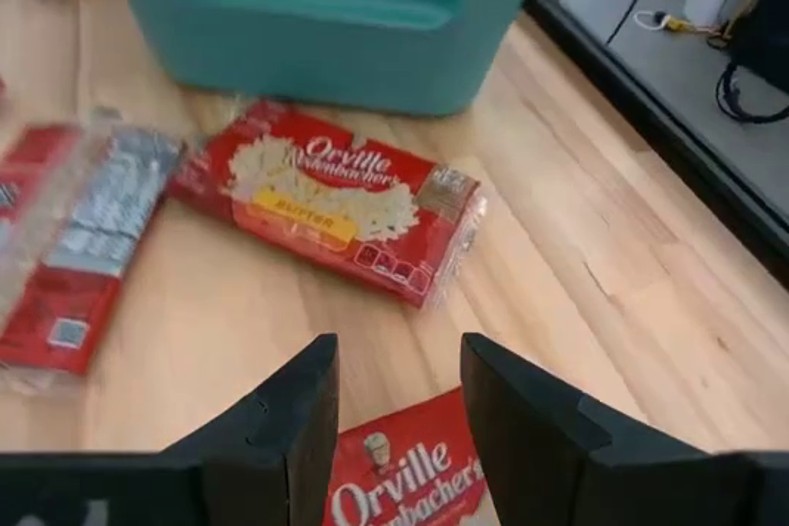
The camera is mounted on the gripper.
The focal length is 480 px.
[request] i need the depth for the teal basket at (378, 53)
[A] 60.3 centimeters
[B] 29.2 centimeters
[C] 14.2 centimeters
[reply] B
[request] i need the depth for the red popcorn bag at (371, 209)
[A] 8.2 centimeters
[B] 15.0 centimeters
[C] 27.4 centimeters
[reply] C
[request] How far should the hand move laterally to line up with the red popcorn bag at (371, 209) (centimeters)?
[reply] left: 0.5 centimeters
